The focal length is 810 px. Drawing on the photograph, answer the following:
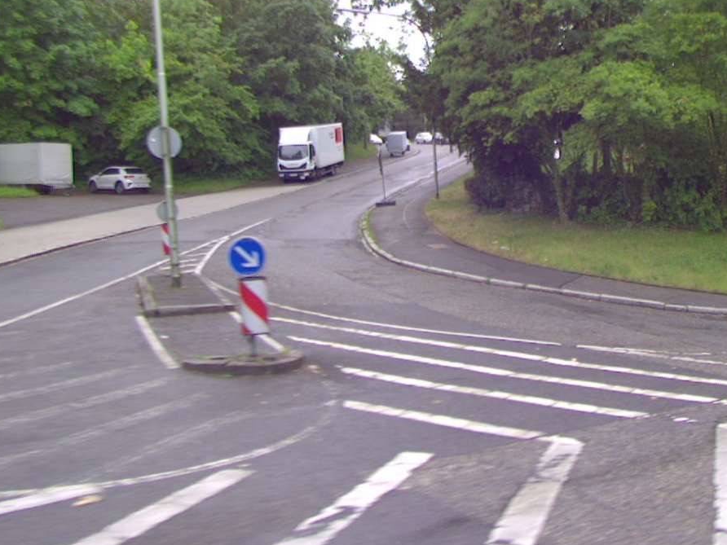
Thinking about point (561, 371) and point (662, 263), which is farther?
point (662, 263)

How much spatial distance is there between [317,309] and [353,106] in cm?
6058

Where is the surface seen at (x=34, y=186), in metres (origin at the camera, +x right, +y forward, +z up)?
(-17.89, 46.51, 4.53)

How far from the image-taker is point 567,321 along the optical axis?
526 inches

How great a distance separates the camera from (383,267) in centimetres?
2018

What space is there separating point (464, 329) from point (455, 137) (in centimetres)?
1394

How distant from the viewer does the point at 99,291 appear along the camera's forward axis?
15662 millimetres

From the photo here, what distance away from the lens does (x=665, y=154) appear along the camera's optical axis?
21542 millimetres

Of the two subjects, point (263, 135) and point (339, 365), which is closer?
point (339, 365)

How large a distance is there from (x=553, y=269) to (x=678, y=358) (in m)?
9.31

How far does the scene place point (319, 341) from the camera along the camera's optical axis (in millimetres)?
10837

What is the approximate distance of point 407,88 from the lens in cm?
2485

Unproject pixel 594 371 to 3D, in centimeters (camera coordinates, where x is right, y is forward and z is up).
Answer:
(266, 911, -109)

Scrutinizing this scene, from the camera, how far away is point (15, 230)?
2885 cm

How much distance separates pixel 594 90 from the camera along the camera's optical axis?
901 inches

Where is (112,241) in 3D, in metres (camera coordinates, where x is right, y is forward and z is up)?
(-7.54, 25.49, 0.92)

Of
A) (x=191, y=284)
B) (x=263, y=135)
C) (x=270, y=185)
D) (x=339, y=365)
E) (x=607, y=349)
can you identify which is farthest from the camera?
(x=263, y=135)

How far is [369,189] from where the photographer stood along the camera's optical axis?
41.9m

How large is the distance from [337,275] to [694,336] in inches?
339

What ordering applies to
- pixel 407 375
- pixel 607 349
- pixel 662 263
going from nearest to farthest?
pixel 407 375 < pixel 607 349 < pixel 662 263

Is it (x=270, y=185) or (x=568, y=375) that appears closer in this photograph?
(x=568, y=375)

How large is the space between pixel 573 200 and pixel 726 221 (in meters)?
4.43

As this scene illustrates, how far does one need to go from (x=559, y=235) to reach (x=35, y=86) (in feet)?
117
